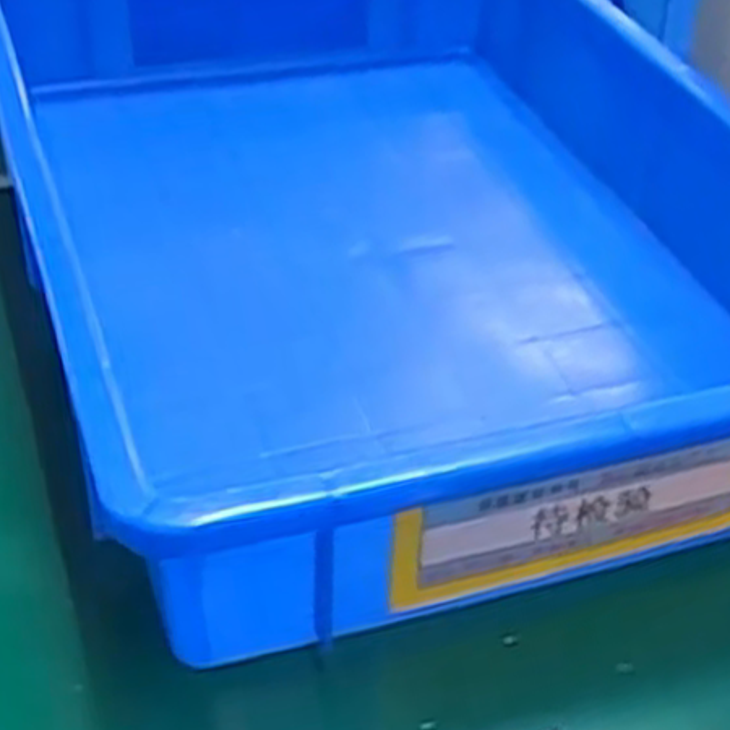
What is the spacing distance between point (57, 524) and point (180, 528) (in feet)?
0.328

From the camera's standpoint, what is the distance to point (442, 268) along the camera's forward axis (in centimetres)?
54.1

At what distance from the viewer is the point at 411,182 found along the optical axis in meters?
0.574

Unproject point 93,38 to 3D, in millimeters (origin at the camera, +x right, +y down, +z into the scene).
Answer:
(-129, -156, 626)

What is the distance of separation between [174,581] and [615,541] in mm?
144

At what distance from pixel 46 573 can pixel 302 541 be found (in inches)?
4.11

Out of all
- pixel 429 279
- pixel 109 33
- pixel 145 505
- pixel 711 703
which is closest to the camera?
pixel 145 505

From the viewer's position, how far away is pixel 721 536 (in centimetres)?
41.9

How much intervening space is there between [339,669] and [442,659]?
0.102 ft

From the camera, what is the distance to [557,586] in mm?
401

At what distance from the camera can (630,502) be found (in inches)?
15.25

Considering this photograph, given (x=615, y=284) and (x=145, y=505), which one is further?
(x=615, y=284)

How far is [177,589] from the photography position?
0.338m

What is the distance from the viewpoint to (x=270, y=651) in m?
0.378

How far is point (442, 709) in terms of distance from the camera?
36.8cm

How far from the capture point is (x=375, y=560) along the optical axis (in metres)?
0.362

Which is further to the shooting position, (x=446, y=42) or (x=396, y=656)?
(x=446, y=42)

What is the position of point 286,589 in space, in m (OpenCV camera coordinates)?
(-0.022, 0.063, 0.355)

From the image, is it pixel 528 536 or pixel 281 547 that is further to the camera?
pixel 528 536

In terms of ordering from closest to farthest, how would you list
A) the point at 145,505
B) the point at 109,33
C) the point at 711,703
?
1. the point at 145,505
2. the point at 711,703
3. the point at 109,33

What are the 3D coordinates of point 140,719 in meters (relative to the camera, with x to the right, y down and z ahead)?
(-0.064, 0.101, 0.363)

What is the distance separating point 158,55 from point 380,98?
0.358 ft

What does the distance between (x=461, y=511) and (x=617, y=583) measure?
7.6 cm
